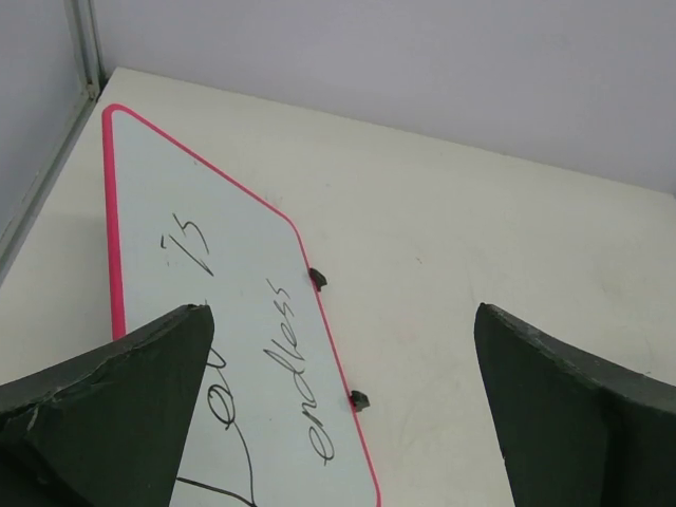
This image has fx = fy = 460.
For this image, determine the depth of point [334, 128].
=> It's 777mm away.
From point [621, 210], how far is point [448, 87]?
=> approx 392mm
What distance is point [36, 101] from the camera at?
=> About 605mm.
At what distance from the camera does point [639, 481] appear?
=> That's 64mm.
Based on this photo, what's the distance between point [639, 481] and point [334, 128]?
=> The distance is about 755mm.
